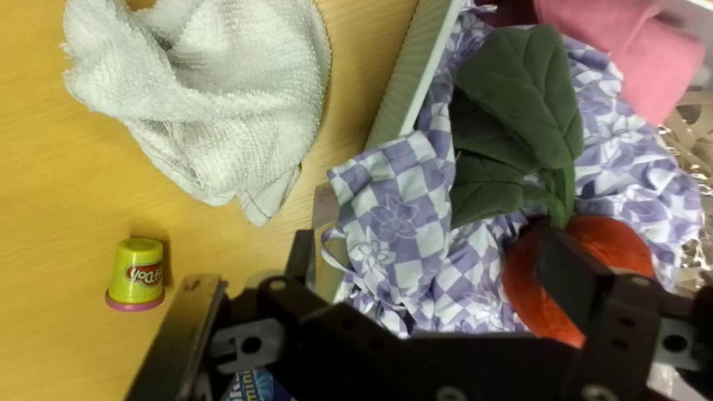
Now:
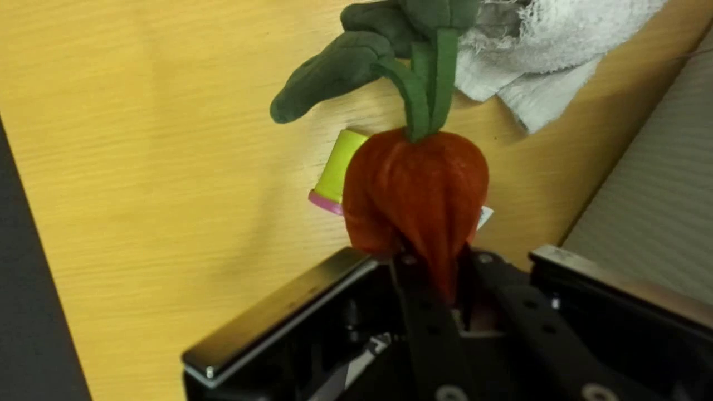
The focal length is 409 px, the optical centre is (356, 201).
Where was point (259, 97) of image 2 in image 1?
[49, 221]
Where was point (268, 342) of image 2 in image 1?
on the gripper
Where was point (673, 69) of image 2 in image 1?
hidden
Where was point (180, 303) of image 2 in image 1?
[39, 383]
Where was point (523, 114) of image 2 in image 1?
[251, 214]
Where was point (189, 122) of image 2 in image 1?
out of view
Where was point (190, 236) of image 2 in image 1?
[29, 333]
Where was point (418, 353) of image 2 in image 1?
on the gripper
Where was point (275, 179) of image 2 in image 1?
[85, 280]
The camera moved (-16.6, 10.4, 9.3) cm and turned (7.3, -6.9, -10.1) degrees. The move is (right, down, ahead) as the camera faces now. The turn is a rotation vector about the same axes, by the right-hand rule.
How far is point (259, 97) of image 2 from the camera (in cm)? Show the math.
In image 1: (49, 221)
Lens distortion: small
Corrected for the turn = (49, 221) rotated by (-7.3, 6.9, 10.1) degrees = (115, 223)
Parallax in x = 115 − 259 = -144 px
Pixels from centre = 115 − 356 = -241 px
Depth = (focal length × move right − pixels from centre × move ahead) / parallax = (409 × (-16.6) − (-241) × 9.3) / (-144) = (-6789.4 − (-2241.3)) / (-144) = -4548.1 / (-144) = 31.6 cm
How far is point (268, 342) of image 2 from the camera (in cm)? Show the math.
In image 1: it moves with the camera, so can't triangulate
Depth ≈ 9.0 cm
